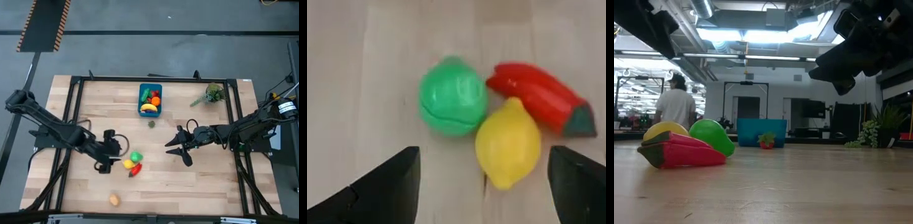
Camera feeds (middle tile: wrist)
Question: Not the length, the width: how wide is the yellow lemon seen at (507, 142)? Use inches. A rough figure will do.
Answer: About 2 inches across.

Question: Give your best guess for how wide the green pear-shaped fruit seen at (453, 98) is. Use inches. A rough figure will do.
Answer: Around 2 inches, I'd say.

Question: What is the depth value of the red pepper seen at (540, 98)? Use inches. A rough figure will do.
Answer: Looks like 9 inches.

